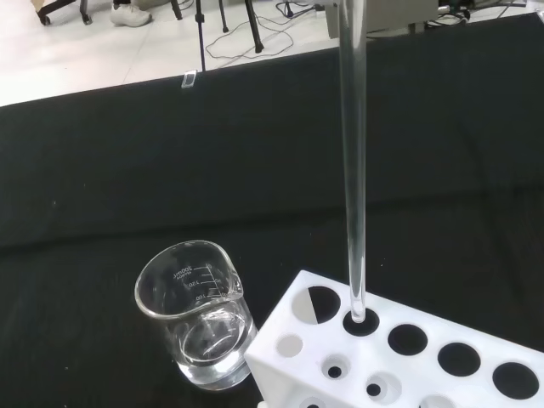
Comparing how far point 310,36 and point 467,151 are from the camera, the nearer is point 467,151.
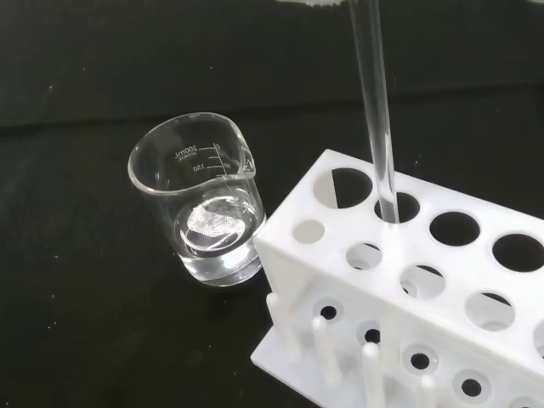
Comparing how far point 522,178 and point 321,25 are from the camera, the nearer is point 522,178.
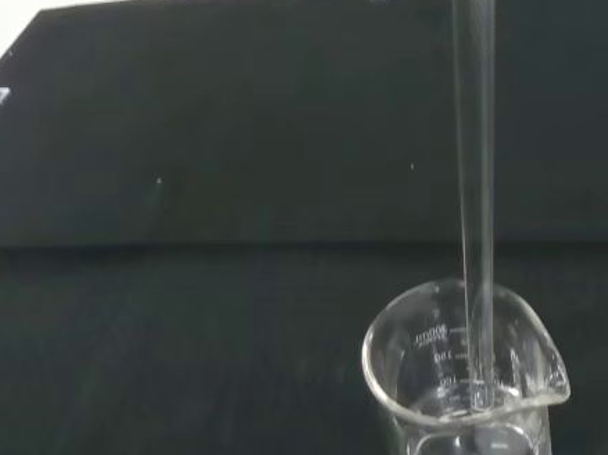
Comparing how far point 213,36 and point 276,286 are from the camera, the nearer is point 276,286.
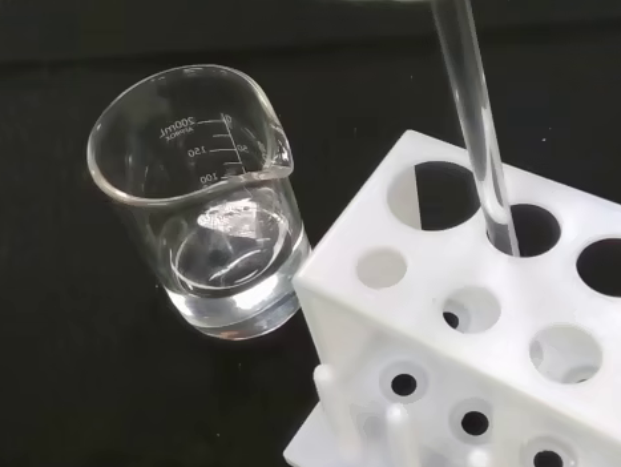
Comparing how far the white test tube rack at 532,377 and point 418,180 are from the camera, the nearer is the white test tube rack at 532,377.
